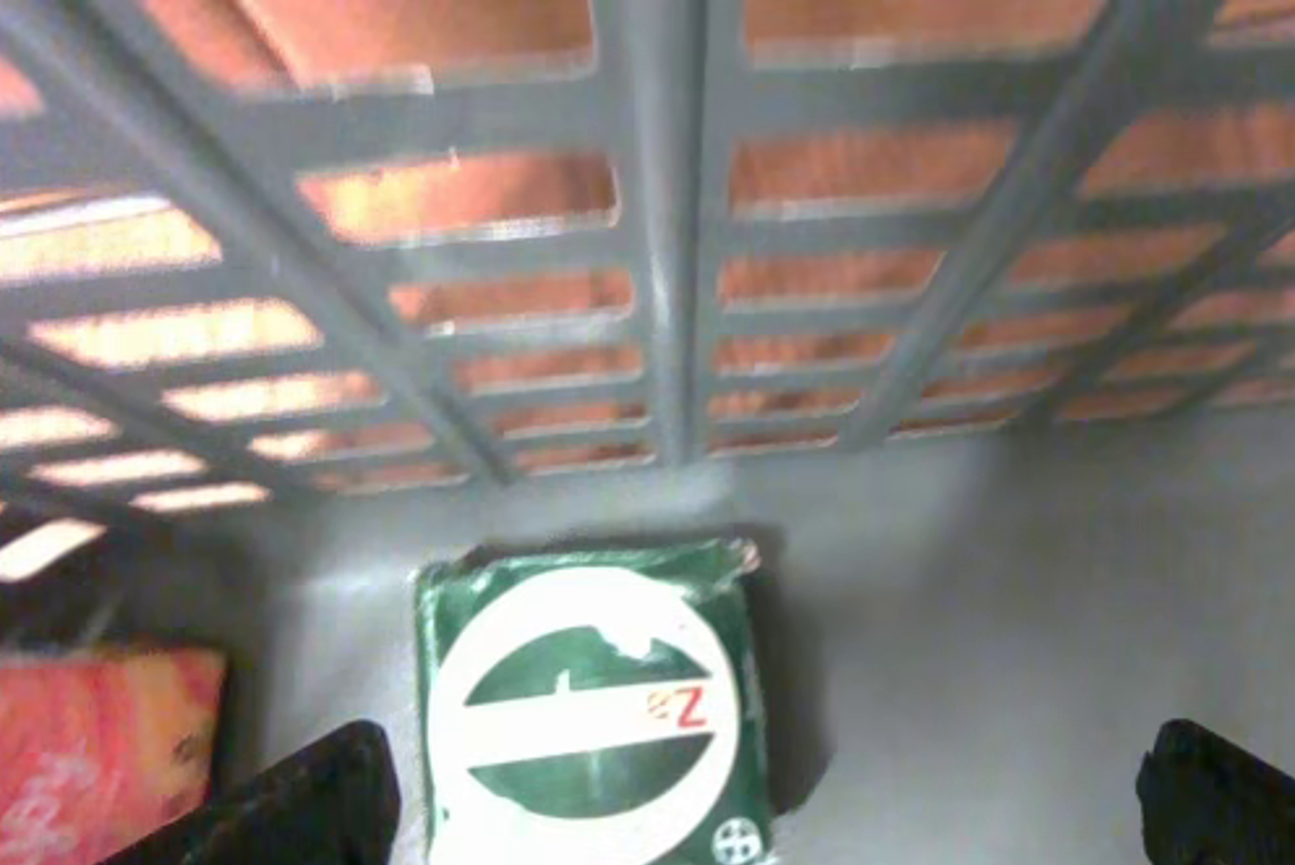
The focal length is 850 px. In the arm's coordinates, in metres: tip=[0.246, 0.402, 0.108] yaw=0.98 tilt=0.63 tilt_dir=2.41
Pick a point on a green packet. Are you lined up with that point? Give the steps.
Green packet: at (588, 683)
Going straight down, the gripper lands at: (719, 711)
Offset right in the image ≈ -0.025 m
Offset up in the image ≈ 0.005 m
Image right, in the arm's axes = (cos(yaw), sin(yaw)) = (cos(0.98), sin(0.98)) = (0.557, 0.830)
Image up, in the arm's axes = (-sin(yaw), cos(yaw)) = (-0.830, 0.557)
Move = offset right × image right + offset up × image up = -0.025 × (0.557, 0.830) + 0.005 × (-0.830, 0.557) = (-0.018, -0.018) m
Target = tip + move = (0.246, 0.402) + (-0.018, -0.018) = (0.228, 0.384) m
Distance to move = √((-0.018)² + (-0.018)²) = 0.025 m
Lined up (within 0.02 m)? 0.025 ≥ 0.02, so no
